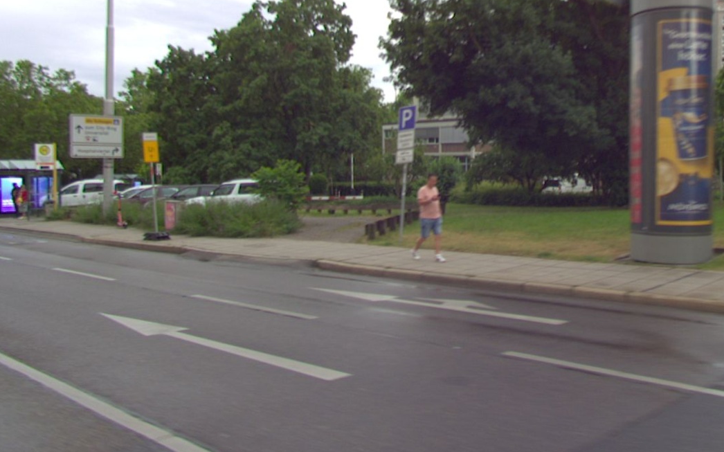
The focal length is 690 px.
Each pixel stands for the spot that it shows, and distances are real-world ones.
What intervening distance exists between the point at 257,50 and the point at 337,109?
7.99 metres

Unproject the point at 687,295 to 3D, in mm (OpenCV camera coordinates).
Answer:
(4196, 878, 8548)

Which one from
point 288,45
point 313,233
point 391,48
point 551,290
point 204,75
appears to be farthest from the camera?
point 204,75

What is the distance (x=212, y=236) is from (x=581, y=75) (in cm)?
1449

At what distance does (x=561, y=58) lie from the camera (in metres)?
21.7

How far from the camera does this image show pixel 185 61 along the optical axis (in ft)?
205

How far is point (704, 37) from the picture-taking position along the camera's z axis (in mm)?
10936

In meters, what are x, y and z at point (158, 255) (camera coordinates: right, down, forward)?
(-5.18, 0.72, 18.70)

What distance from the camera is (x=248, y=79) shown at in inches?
2297

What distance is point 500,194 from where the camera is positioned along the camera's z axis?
39122 millimetres

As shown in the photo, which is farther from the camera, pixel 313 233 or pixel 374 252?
pixel 313 233

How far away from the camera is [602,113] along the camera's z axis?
25.0 metres

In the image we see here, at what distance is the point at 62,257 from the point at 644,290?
14.4 m

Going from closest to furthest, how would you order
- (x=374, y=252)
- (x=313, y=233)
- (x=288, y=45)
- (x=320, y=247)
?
(x=374, y=252) < (x=320, y=247) < (x=313, y=233) < (x=288, y=45)

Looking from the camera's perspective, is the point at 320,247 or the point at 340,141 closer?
the point at 320,247

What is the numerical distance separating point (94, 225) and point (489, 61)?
17107 millimetres

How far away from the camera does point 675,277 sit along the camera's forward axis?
9.84 m

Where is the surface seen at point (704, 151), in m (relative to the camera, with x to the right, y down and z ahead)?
(5.83, -1.21, 11.10)

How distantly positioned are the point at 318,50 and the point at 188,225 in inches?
1569

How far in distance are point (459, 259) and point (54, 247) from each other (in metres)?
13.9

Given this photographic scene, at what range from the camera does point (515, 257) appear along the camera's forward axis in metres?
12.9

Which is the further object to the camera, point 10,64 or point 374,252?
point 10,64

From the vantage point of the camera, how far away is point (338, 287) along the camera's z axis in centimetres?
1124
